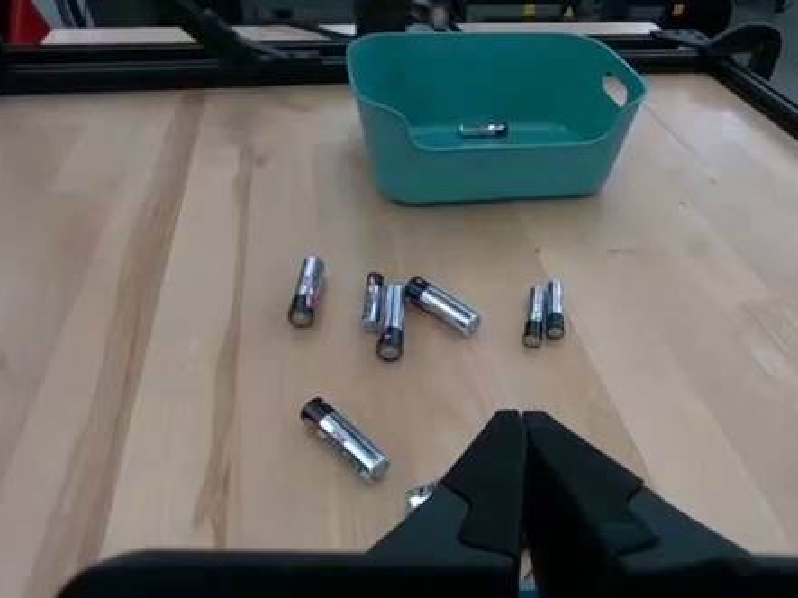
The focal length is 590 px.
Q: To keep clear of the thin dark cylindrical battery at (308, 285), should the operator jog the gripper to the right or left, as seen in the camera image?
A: Right.
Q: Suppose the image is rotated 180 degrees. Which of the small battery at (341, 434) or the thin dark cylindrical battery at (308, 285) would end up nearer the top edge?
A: The small battery.
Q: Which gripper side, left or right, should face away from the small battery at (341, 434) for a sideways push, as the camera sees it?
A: Right.
